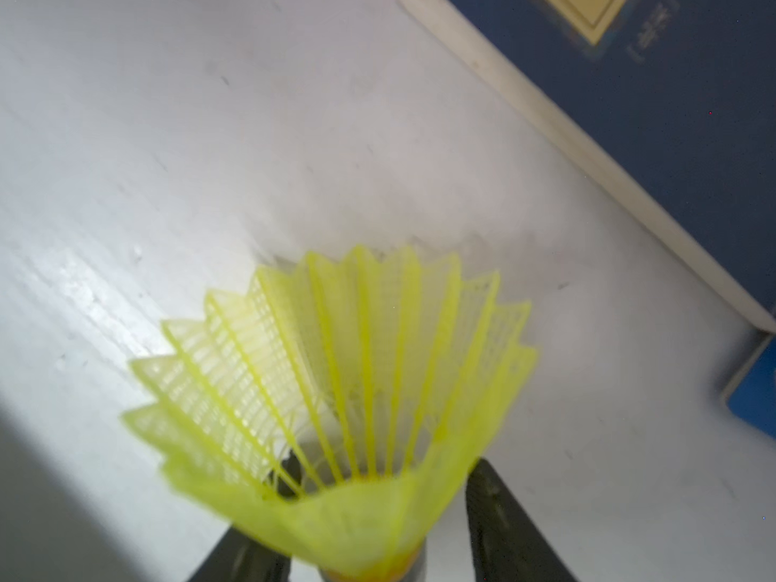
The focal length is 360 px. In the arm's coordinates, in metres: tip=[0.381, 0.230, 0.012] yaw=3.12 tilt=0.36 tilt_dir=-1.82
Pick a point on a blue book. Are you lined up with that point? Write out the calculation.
Blue book: pixel (698, 72)
Where the gripper would land: (375, 467)
Error right in the picture ≈ 0.074 m
Error up in the picture ≈ 0.096 m
Picture right, in the arm's axes = (cos(yaw), sin(yaw)) = (cos(3.12), sin(3.12)) = (-1.000, 0.022)
Picture up, in the arm's axes = (-sin(yaw), cos(yaw)) = (-0.022, -1.000)
Move = error right × picture right + error up × picture up = 0.074 × (-1.000, 0.022) + 0.096 × (-0.022, -1.000) = (-0.076, -0.094) m
Goal = tip + move = (0.381, 0.230) + (-0.076, -0.094) = (0.305, 0.136) m
Distance to move = √((-0.076)² + (-0.094)²) = 0.121 m
Lined up (within 0.02 m)? 0.121 ≥ 0.02, so no
